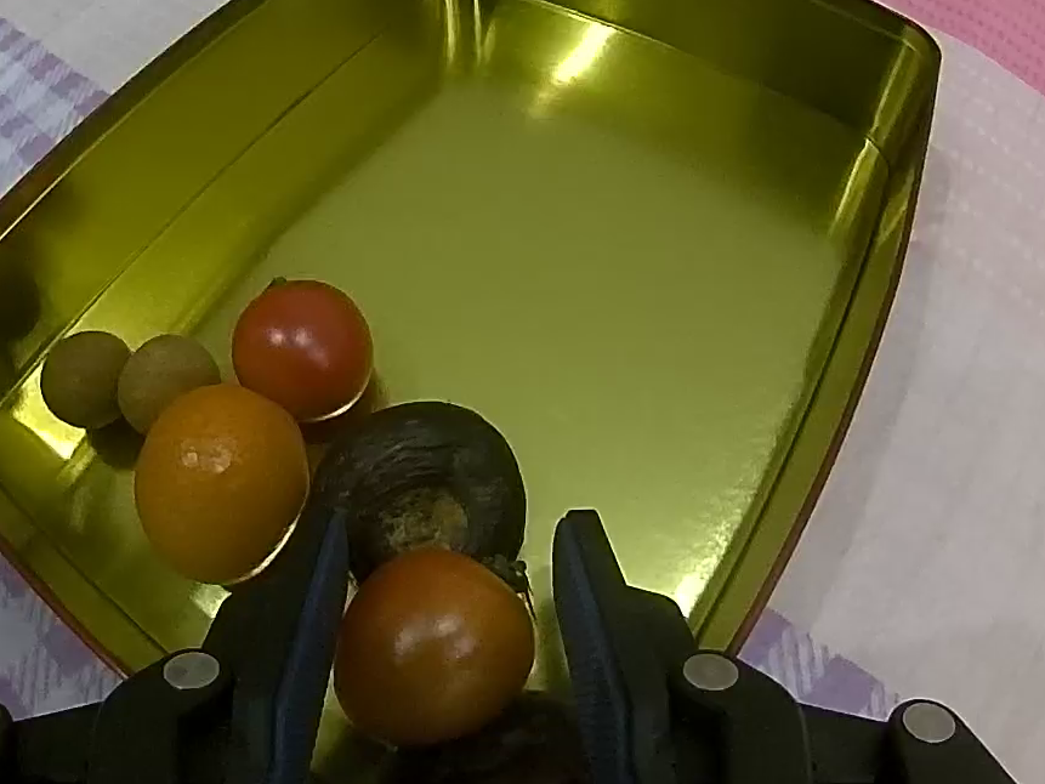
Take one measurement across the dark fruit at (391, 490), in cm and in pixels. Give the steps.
Physical size ~ 3.8 cm
Opposite edges: (317, 500), (520, 473)
Size in the image = sqrt((520 - 317)**2 + (500 - 473)**2) = 205 px
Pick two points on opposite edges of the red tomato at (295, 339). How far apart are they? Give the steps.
Physical size ~ 3.1 cm
Opposite edges: (245, 309), (367, 383)
Size in the image = sqrt((367 - 245)**2 + (383 - 309)**2) = 143 px
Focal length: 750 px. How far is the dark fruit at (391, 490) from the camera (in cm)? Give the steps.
Depth = focal length * physical size / size in the image = 750 * 3.8 / 205 = 13.9 cm
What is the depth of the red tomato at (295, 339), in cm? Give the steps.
Depth = focal length * physical size / size in the image = 750 * 3.1 / 143 = 16.3 cm
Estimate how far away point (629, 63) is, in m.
0.230
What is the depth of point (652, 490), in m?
0.157
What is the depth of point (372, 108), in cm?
22.5
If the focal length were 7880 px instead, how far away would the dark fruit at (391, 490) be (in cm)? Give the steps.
Depth = focal length * physical size / size in the image = 7880 * 3.8 / 205 = 146.1 cm
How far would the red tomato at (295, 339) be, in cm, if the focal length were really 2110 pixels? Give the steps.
Depth = focal length * physical size / size in the image = 2110 * 3.1 / 143 = 45.7 cm
